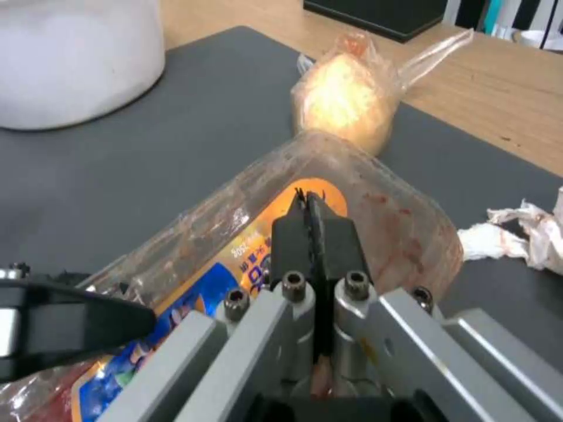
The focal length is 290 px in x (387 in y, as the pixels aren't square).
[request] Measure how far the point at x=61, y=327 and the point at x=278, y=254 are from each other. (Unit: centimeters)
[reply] My estimate is 7.8 cm.
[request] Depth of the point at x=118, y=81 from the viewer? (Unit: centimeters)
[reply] Roughly 28.2 cm.
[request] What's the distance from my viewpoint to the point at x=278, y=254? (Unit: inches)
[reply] Close to 4.2 in.
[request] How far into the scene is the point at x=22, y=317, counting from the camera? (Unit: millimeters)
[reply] The point at x=22, y=317 sits about 93 mm away.
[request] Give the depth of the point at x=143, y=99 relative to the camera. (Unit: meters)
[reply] Close to 0.320 m.
